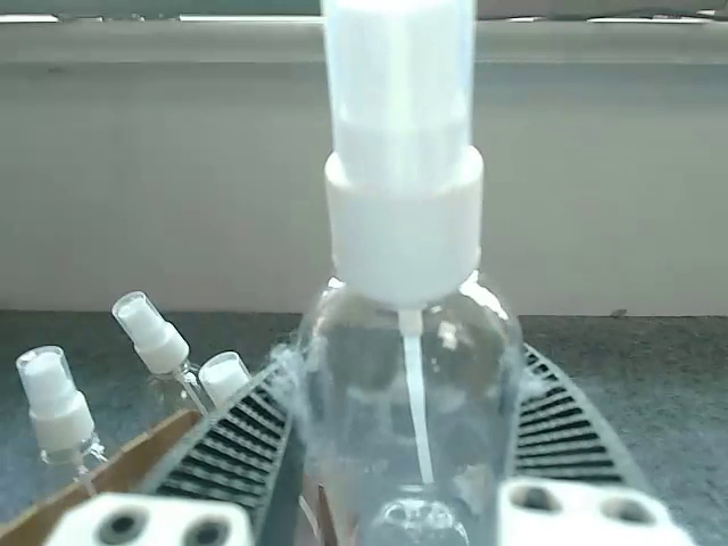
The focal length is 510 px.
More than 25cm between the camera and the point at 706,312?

yes

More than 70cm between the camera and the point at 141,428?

no

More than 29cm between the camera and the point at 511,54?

yes

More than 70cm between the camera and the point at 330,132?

no

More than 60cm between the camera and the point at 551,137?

no

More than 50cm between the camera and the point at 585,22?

no

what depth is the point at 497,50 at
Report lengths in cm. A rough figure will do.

38cm

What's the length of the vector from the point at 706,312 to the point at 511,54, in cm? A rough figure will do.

32cm

